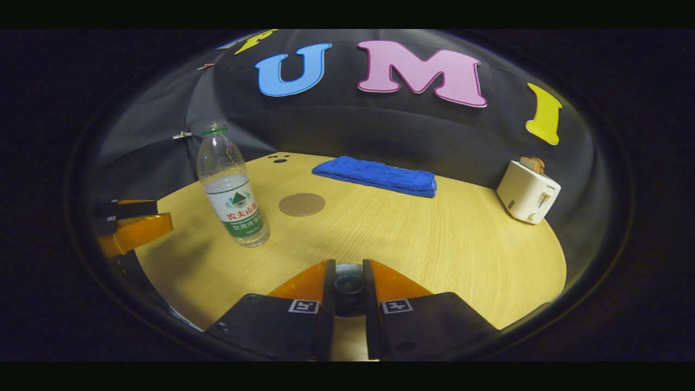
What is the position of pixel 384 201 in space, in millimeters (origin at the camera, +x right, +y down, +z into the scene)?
(86, 5, 405)

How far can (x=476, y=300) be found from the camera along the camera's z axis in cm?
16.2

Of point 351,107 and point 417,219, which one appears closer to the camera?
point 417,219

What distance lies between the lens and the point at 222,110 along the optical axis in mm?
539

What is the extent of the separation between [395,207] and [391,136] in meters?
0.29

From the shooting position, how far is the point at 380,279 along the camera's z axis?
10.4 cm

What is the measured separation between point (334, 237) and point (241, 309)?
0.788 ft

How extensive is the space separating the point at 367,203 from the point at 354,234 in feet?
0.39

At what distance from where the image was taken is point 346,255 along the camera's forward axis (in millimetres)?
256

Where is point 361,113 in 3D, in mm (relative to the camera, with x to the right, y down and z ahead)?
(40, -309, 486)

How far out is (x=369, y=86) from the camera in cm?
41.4

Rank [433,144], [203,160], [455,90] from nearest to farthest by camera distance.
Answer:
[203,160]
[455,90]
[433,144]

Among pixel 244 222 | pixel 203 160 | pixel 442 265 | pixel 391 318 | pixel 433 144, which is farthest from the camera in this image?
pixel 433 144

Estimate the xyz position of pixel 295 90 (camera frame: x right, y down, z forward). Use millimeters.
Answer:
(-182, -421, 462)

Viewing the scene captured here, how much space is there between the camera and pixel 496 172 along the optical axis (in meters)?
0.46

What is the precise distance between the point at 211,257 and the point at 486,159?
0.80 meters

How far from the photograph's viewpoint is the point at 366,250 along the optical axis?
0.877 ft

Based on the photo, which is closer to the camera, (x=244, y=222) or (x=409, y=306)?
(x=409, y=306)

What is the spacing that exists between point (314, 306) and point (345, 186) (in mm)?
408

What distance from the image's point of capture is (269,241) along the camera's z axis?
268mm

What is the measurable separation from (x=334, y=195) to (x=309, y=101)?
0.38m

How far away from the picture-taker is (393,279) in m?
0.10
